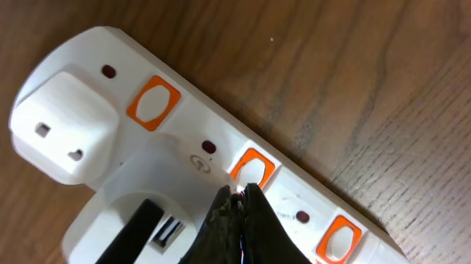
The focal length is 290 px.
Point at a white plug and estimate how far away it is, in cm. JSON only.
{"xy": [65, 119], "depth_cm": 12.5}
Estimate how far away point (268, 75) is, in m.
0.143
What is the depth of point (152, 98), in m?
0.127
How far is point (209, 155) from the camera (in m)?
0.129
